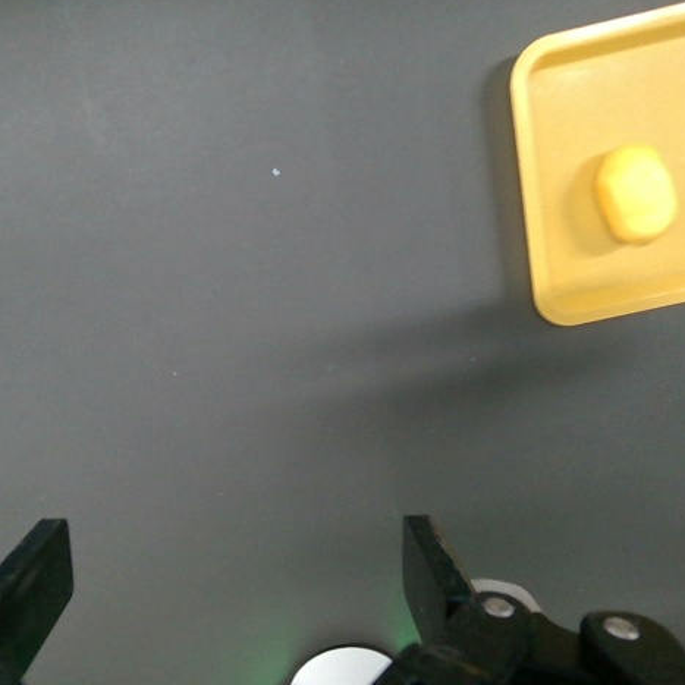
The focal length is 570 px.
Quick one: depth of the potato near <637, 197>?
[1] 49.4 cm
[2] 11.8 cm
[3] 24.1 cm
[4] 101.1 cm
1
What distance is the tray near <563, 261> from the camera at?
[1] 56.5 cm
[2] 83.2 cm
1
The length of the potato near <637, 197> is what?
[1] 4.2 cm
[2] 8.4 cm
2
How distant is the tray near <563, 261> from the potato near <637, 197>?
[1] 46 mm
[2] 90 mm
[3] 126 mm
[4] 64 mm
2
